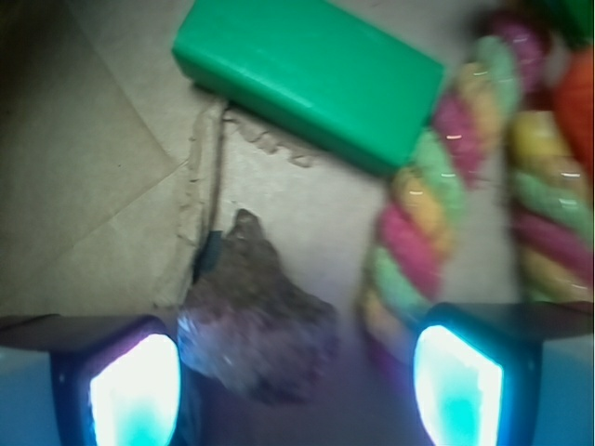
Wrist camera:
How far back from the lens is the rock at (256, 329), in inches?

2.2 in

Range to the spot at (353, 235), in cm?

8.2 cm

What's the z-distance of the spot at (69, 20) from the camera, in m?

0.089 m

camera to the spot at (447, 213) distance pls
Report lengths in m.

0.072 m

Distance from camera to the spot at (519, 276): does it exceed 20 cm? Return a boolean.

false

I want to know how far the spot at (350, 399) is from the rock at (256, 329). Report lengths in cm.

4.3 cm

